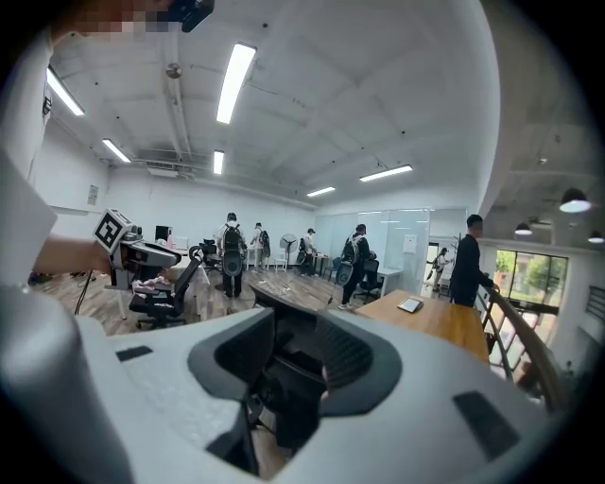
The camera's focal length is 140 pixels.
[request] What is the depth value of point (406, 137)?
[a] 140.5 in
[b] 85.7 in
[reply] b
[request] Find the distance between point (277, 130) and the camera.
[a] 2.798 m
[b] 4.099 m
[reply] a
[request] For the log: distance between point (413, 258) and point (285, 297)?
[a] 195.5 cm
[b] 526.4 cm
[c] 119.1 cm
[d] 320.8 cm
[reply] d
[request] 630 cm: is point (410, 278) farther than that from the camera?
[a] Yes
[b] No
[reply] b
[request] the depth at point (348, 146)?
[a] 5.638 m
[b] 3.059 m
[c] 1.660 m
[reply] b
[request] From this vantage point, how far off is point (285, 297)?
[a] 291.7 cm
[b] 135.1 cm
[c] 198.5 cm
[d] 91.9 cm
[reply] a
